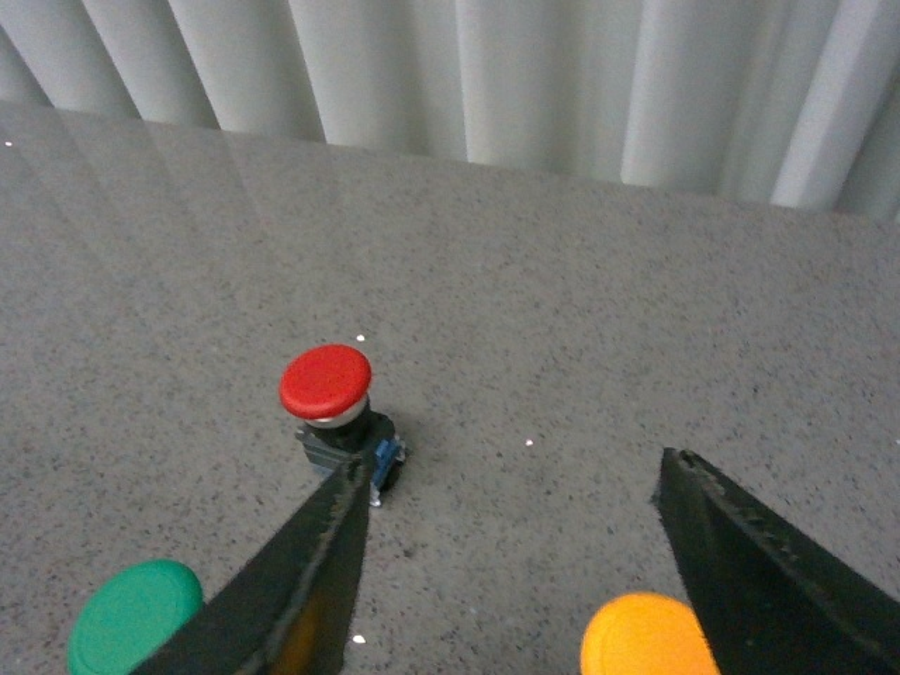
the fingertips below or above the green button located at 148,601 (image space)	above
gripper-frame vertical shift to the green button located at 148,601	6.3 cm down
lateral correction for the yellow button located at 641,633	right
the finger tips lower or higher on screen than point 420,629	higher
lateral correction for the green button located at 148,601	left
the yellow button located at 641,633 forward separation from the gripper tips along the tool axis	1.3 cm
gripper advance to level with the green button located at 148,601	1.7 cm
